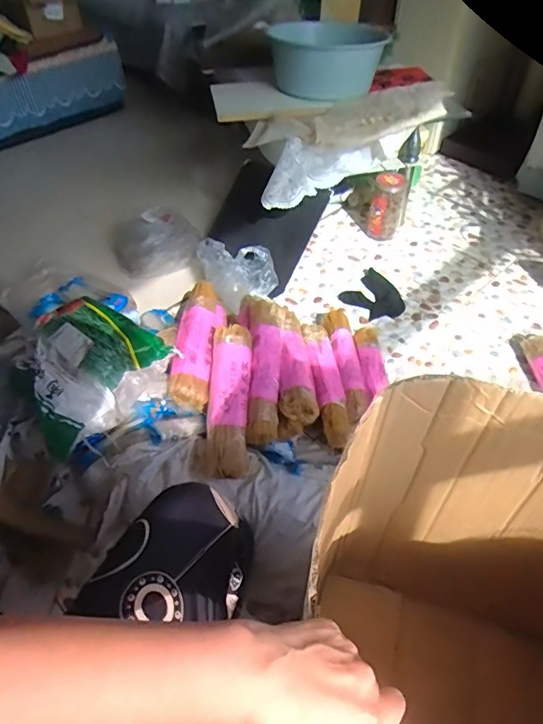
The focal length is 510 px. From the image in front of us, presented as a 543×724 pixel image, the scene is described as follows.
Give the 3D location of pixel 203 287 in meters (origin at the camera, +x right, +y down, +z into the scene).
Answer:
(-0.172, -0.189, 1.285)

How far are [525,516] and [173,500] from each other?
49.5cm

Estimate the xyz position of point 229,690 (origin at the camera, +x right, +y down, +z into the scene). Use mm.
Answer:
(-25, 194, 299)

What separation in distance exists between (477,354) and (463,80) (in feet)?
4.253

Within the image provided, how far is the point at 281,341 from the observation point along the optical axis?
1.212m

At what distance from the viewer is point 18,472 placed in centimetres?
106.2

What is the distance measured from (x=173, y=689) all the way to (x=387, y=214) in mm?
1607

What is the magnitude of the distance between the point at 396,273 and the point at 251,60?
87.8 cm

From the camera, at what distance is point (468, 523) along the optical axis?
77.5cm

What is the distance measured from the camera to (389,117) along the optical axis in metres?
1.420

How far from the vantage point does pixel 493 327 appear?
1.449 m

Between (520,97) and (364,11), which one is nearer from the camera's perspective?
(364,11)

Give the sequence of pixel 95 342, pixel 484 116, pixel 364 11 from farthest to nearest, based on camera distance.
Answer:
1. pixel 484 116
2. pixel 364 11
3. pixel 95 342

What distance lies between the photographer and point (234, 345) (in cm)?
114.3

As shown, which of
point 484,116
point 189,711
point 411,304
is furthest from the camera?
point 484,116

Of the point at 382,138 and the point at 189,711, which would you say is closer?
the point at 189,711

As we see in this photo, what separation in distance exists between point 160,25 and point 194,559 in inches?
107.02

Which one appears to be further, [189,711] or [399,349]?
[399,349]

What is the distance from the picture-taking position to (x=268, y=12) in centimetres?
159.2

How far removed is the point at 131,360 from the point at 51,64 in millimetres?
2015

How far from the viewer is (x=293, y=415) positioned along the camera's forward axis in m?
1.116

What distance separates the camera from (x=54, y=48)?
7.514 feet

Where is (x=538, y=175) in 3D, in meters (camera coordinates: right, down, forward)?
(0.946, -0.658, 1.791)
